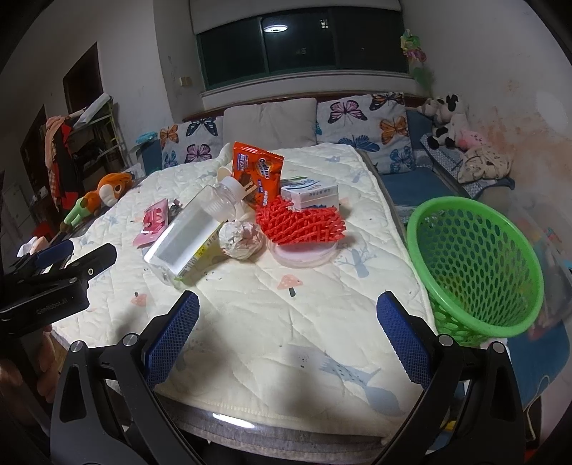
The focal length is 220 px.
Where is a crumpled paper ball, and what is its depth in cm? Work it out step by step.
Location: (240, 238)
Edges: (228, 221), (251, 255)
Size in pixels = √((251 − 228)² + (255 − 221)²) = 41 px
True size ≈ 5.1 cm
Depth = focal length × true size / size in pixels = 220 × 5.1 / 41 = 27.4 cm
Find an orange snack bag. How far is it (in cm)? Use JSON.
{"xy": [258, 171], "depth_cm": 31.9}
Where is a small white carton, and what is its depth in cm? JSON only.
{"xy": [310, 193], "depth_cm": 27.9}
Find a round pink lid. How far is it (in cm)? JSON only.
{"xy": [304, 254], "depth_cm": 27.5}
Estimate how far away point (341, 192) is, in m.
0.388
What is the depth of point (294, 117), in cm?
112.6
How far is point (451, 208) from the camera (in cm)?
31.6
